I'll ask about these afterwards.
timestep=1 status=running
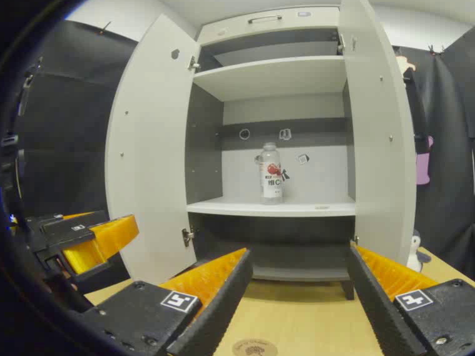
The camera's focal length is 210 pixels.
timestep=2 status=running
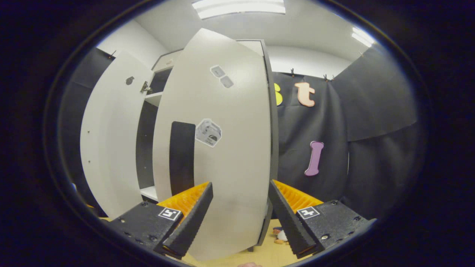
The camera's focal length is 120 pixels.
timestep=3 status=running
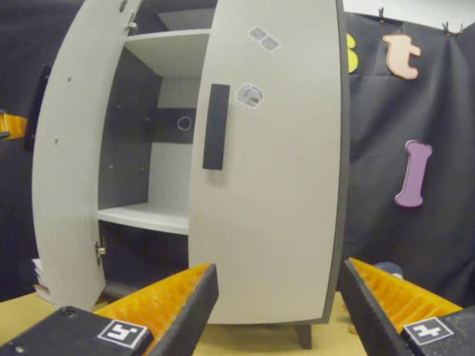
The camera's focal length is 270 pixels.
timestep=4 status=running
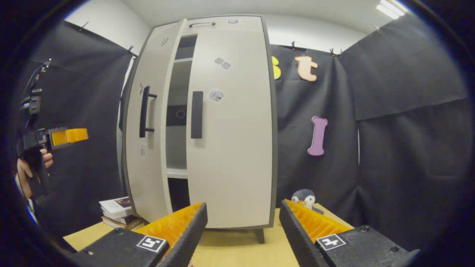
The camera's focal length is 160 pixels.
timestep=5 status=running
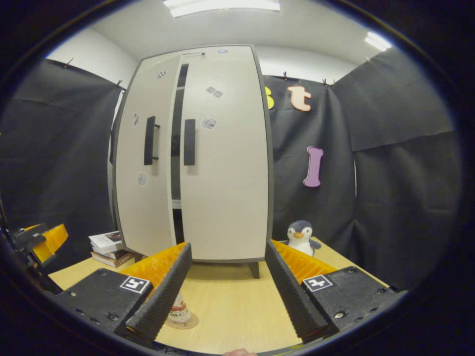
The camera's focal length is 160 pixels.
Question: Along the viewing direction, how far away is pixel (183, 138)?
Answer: Roughly 415 mm.

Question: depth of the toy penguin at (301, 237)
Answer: Roughly 606 mm.

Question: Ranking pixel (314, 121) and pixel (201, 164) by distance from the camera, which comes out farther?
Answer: Pixel (314, 121).

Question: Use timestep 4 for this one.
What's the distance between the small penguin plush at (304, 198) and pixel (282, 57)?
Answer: Roughly 1158 mm.

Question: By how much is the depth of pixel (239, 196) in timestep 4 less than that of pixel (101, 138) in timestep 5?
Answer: 419 mm.

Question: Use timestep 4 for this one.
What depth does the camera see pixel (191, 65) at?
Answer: Roughly 523 mm.

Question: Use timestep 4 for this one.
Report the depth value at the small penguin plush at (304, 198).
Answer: Roughly 589 mm.

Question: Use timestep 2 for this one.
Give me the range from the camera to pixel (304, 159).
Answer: Roughly 789 mm.

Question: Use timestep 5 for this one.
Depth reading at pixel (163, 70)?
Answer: Roughly 403 mm.

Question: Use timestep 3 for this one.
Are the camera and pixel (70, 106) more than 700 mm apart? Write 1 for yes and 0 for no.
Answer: 0

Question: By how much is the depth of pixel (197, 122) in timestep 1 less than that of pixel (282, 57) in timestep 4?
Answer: 470 mm.

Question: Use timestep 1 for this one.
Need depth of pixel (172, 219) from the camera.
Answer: Roughly 522 mm.

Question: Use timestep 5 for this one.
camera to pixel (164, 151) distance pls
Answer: Roughly 378 mm.

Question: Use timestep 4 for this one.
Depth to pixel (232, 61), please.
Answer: Roughly 482 mm.

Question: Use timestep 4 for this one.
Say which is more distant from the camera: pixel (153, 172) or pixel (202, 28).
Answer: Pixel (202, 28).

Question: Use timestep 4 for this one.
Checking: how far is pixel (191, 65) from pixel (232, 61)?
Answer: Roughly 161 mm.

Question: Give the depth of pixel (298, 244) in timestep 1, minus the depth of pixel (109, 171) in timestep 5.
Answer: -239 mm.

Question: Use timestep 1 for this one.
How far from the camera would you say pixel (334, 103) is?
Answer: Roughly 634 mm.

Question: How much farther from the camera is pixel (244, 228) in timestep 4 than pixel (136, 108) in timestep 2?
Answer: 90 mm.

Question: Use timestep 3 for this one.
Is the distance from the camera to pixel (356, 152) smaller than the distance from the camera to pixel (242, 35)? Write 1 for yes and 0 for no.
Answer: 0

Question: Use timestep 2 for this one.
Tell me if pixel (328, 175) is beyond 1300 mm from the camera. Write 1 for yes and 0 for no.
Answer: 0

